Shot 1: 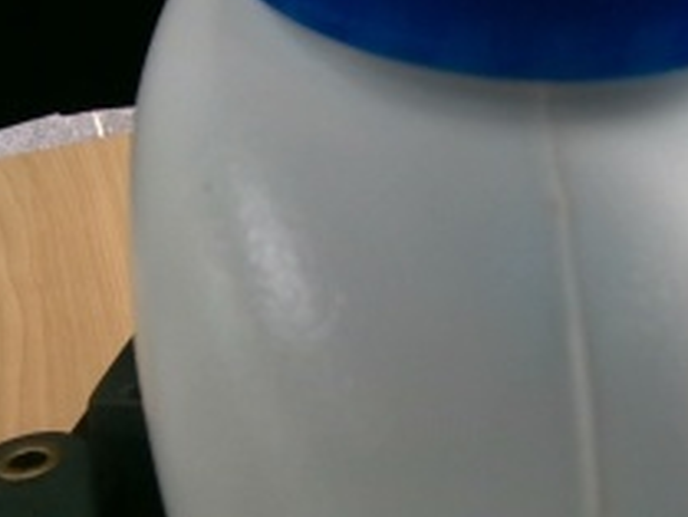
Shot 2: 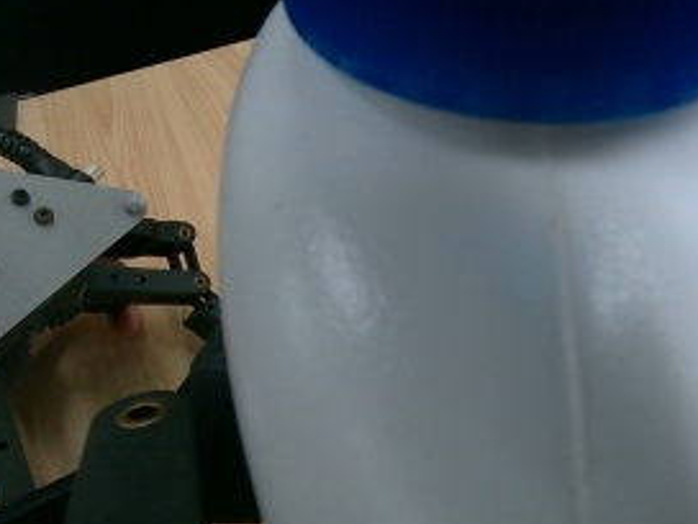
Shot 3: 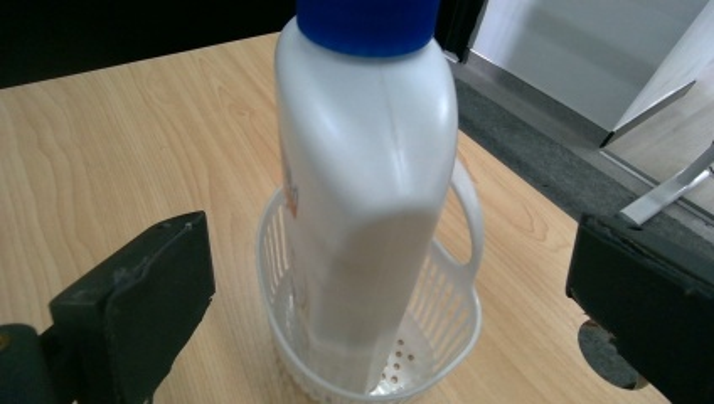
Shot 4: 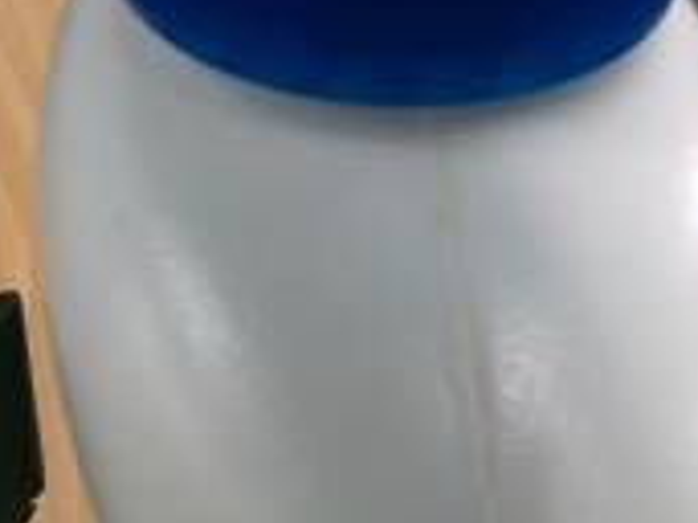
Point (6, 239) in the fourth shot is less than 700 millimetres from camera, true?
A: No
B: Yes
B
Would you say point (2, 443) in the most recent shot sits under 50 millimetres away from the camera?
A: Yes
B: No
B
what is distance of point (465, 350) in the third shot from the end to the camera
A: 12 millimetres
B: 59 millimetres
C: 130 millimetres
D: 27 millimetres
B
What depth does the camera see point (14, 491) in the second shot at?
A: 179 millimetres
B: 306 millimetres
A
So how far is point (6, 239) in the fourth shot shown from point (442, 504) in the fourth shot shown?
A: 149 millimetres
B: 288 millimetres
B
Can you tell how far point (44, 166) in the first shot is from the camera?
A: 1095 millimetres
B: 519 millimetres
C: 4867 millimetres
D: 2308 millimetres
B
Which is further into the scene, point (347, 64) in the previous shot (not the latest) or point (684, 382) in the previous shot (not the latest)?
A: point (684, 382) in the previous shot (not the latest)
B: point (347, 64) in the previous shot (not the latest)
B
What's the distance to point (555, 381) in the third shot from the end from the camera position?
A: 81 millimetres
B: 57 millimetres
B
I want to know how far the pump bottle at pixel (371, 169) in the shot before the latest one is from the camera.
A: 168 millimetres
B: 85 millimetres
B
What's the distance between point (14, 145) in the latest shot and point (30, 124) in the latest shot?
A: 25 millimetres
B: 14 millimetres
B
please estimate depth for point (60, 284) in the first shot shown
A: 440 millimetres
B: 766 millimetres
A
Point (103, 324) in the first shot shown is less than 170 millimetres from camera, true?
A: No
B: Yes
A
